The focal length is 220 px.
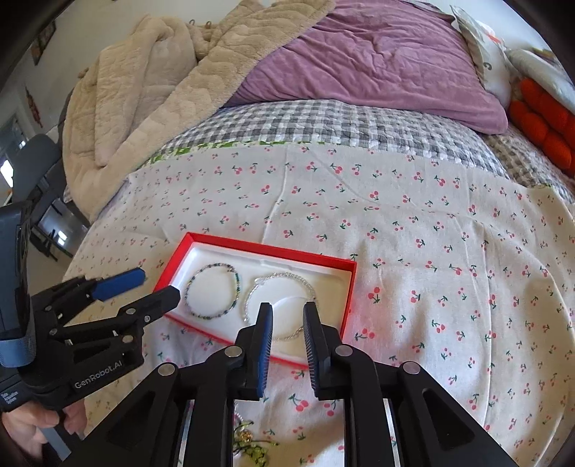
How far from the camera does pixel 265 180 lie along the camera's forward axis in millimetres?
324

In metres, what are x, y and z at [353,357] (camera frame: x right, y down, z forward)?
(0.023, 0.037, 0.070)

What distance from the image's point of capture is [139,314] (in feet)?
0.383

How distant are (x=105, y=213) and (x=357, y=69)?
2.414 ft

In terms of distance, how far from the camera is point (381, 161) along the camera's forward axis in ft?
0.923

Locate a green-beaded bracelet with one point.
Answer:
(234, 283)

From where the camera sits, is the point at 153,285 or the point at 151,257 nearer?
the point at 153,285

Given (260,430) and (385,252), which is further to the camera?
(385,252)

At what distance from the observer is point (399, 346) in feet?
0.559

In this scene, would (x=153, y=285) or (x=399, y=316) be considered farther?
(x=153, y=285)

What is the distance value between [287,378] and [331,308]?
7.7 cm

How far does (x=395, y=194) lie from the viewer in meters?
0.276

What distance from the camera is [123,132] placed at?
467 mm

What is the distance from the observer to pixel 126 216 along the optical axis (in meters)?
0.373

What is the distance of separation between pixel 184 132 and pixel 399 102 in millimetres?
516

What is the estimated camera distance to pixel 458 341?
161mm

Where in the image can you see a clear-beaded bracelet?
[287, 276]

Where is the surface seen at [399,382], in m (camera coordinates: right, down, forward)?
(0.037, 0.043, 0.058)

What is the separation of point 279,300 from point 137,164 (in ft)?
1.634
